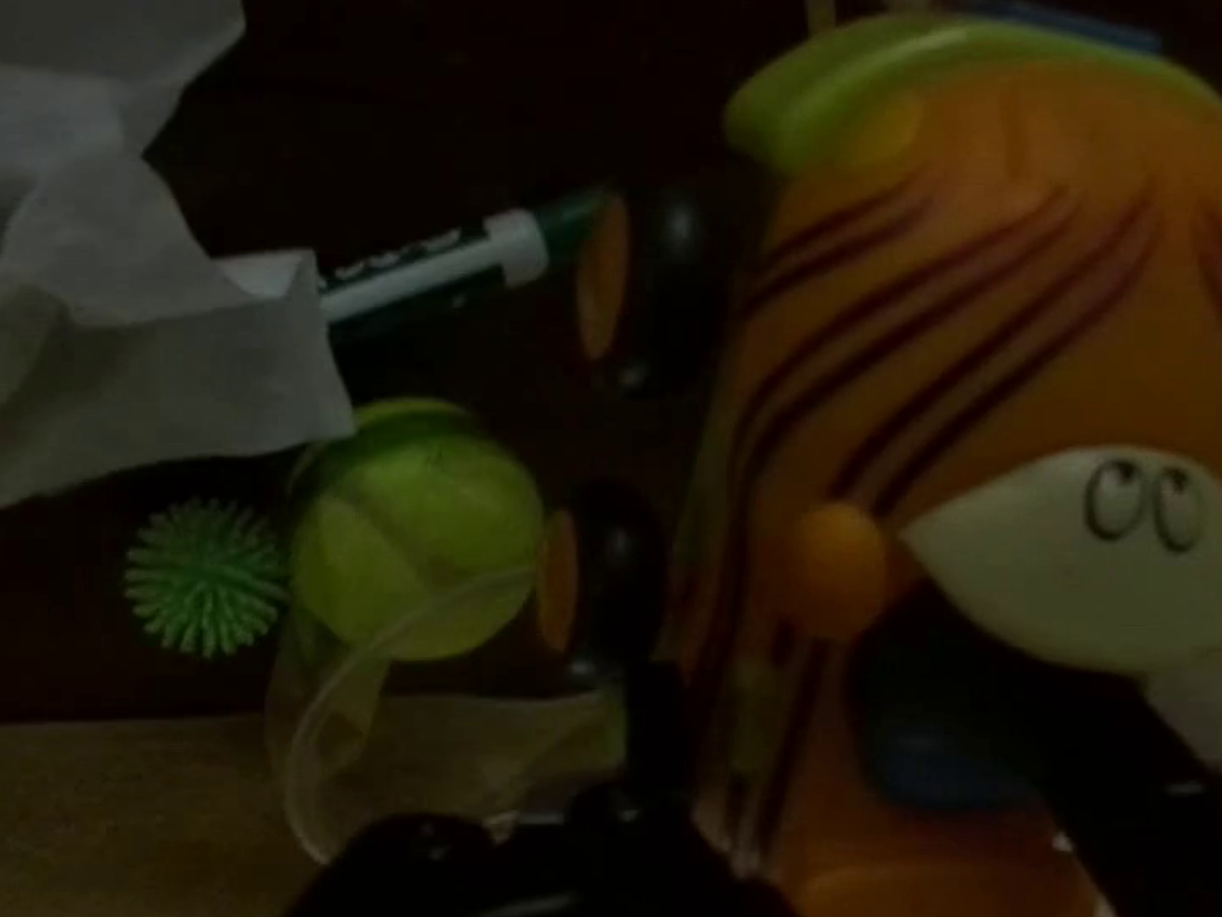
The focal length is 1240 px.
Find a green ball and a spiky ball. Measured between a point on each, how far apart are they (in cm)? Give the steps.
Green ball: pixel (414, 498), depth ≈ 27.4 cm
Spiky ball: pixel (204, 562), depth ≈ 29.8 cm
Offset in the image plane ≈ 5.7 cm
Depth offset = 29.8 − 27.4 = 2.4 cm
Total distance = √(offset in the image plane² + depth offset²) = √(5.7² + 2.4²) = 6.2 cm
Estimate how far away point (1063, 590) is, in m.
0.13
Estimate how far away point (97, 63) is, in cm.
23.4
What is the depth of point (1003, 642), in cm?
14.2
